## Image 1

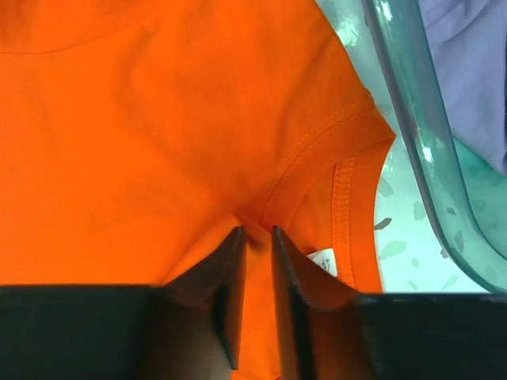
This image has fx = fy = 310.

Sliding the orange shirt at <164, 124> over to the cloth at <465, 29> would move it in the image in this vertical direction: up.
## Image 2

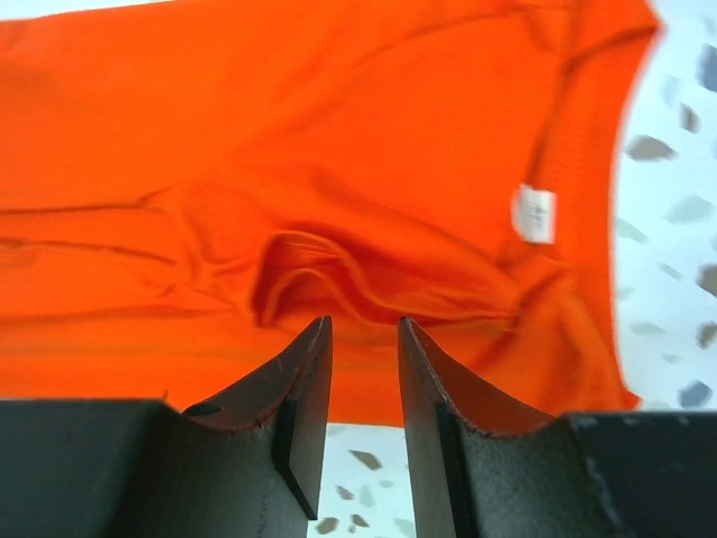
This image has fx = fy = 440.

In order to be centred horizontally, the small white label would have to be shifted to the left.
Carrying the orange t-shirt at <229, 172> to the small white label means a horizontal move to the right in the frame.
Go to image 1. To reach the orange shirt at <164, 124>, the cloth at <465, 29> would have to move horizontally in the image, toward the left.
